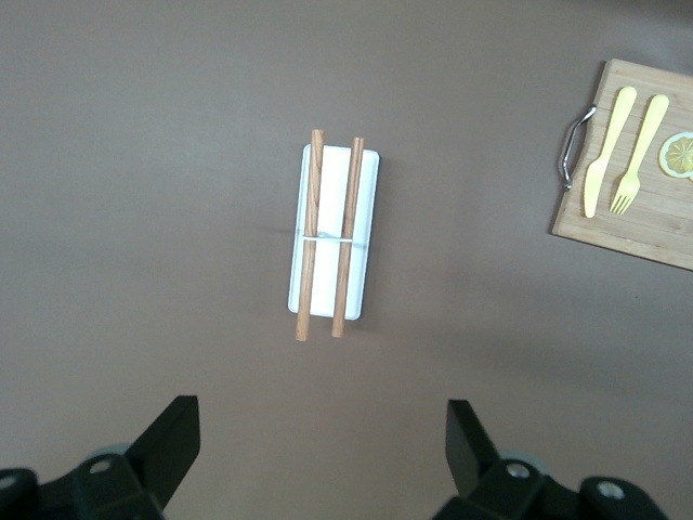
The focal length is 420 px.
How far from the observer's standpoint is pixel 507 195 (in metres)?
0.588

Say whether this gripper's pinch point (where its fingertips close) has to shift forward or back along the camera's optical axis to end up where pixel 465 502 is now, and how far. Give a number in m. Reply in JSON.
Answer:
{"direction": "back", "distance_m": 0.075}

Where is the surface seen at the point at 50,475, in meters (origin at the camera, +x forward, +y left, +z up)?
(0.668, 0.481, -0.337)

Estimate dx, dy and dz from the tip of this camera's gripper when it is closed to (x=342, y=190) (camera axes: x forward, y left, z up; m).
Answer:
(0.410, 0.000, 0.164)

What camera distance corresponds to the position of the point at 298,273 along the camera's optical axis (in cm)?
59.8

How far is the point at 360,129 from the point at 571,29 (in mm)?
312

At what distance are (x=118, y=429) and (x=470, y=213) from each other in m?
0.632

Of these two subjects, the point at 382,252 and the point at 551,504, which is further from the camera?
the point at 382,252

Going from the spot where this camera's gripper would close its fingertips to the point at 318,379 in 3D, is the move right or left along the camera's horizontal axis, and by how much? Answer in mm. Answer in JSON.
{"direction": "left", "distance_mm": 36}

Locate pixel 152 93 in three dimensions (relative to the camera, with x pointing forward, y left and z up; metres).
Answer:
(0.592, 0.281, 0.243)

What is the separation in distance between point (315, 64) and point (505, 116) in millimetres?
271

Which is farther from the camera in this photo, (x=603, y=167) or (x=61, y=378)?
(x=61, y=378)

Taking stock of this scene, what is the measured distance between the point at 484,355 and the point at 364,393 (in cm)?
18.7

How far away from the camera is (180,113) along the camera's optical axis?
0.593m

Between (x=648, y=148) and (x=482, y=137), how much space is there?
219mm

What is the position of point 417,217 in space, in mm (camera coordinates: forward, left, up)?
(597, -96, 67)

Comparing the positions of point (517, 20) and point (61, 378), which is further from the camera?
point (61, 378)

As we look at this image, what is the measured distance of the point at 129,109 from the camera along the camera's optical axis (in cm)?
59.6

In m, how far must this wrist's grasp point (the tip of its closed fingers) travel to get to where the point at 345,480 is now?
0.556

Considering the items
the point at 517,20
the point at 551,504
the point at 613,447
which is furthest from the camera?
the point at 613,447

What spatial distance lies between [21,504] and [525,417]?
651 millimetres

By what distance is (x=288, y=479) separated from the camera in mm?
652

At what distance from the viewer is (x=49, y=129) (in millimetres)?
604

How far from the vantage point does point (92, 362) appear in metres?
0.643

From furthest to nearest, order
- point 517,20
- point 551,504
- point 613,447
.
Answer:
point 613,447, point 517,20, point 551,504

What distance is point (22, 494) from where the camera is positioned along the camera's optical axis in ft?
0.319

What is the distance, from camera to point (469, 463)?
0.394 ft
